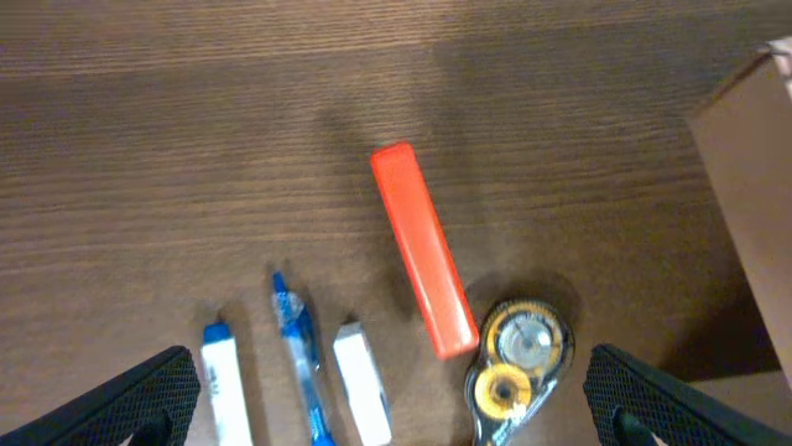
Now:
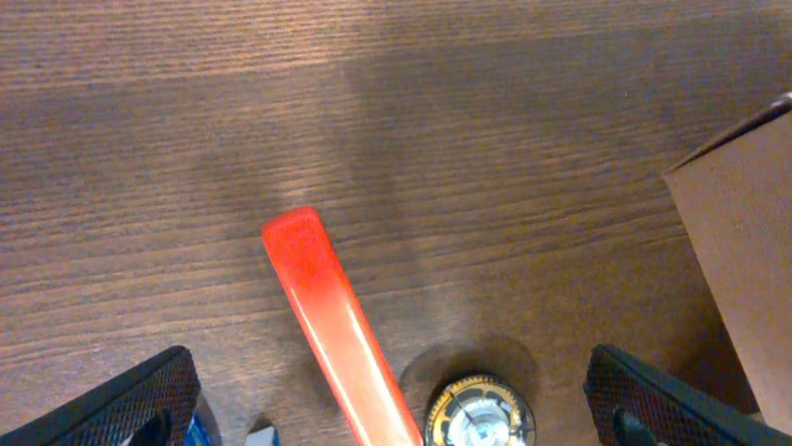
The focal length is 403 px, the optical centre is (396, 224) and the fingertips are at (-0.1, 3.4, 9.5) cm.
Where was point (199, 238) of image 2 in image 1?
[315, 172]
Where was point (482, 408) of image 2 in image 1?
[529, 325]
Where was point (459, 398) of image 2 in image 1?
[510, 316]
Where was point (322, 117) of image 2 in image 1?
[413, 84]
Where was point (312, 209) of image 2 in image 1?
[407, 143]
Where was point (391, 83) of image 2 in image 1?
[469, 60]
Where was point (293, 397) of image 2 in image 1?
[376, 300]
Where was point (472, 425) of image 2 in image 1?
[520, 337]
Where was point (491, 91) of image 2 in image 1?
[552, 67]
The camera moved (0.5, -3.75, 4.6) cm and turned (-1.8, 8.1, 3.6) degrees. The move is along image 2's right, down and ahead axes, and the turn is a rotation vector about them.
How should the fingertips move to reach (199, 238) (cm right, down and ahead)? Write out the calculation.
Match in image 1: (315, 172)
Lens distortion: small
Corrected for the turn = (315, 172) rotated by (1.8, -8.1, -3.6) degrees = (249, 164)
Parallax in y = 164 - 238 = -74 px
Pixels from centre = 164 - 224 = -60 px
Depth = (focal length · move down - pixels from centre · move ahead) / parallax = (403 · (-3.75) - (-60) · 4.6) / (-74) = (-1511.25 - (-276)) / (-74) = -1235.25 / (-74) = 16.7 cm
Right of the camera = (x - centre x) · depth / focal length = (199 - 396) · 16.7 / 403 = -8.2 cm
Down from the camera = (y - centre y) · depth / focal length = (238 - 224) · 16.7 / 403 = 0.6 cm
Offset = (right, down, depth) - fingertips = (-8.2, 0.6, 16.7) - (-0.1, 3.4, 9.5) = (-8.1, -2.8, 7.2) cm
Is that point where the fingertips would close? no
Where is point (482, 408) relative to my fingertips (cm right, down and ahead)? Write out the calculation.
Match in image 1: (529, 325)
Lens distortion: small
Corrected for the turn = (529, 325) rotated by (1.8, -8.1, -3.6) degrees = (473, 302)
Parallax in y = 302 - 408 = -106 px
Pixels from centre = 302 - 224 = 78 px
Depth = (focal length · move down - pixels from centre · move ahead) / parallax = (403 · (-3.75) - 78 · 4.6) / (-106) = (-1511.25 - 358.8) / (-106) = -1870.05 / (-106) = 17.6 cm
Right of the camera = (x - centre x) · depth / focal length = (482 - 396) · 17.6 / 403 = 3.8 cm
Down from the camera = (y - centre y) · depth / focal length = (408 - 224) · 17.6 / 403 = 8.0 cm
Offset = (right, down, depth) - fingertips = (3.8, 8.0, 17.6) - (-0.1, 3.4, 9.5) = (3.9, 4.6, 8.1) cm
Is that point where the fingertips would close? no
